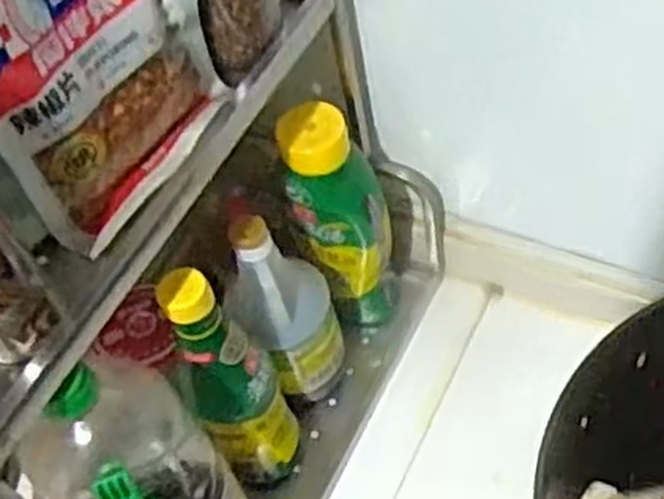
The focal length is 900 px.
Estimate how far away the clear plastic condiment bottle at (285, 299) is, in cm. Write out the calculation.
Opposite edges: (230, 227), (338, 384)
Real size ≈ 15.8 cm
Size in the image = √((338 - 230)² + (384 - 227)²) = 191 px
Depth = focal length · real size / size in the image = 900 · 15.8 / 191 = 74.5 cm
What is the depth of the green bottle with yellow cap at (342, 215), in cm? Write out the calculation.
Opposite edges: (297, 105), (385, 325)
Real size ≈ 20.7 cm
Size in the image = √((385 - 297)² + (325 - 105)²) = 237 px
Depth = focal length · real size / size in the image = 900 · 20.7 / 237 = 78.6 cm
